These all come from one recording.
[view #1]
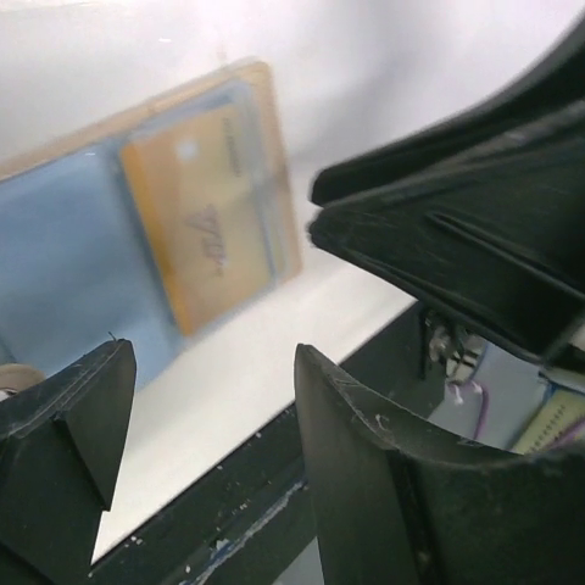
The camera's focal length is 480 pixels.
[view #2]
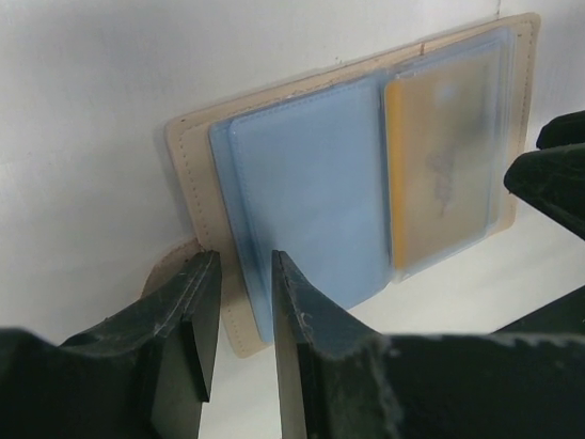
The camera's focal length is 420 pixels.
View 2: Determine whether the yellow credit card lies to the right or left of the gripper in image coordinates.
right
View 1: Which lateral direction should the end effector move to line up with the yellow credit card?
left
